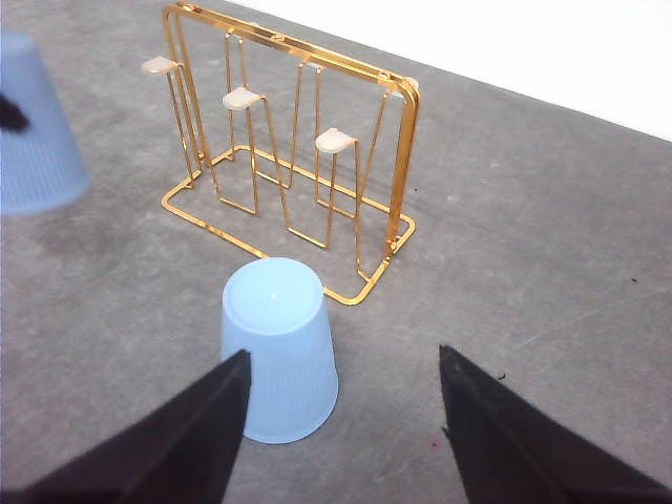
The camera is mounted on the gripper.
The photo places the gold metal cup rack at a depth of 21 inches.
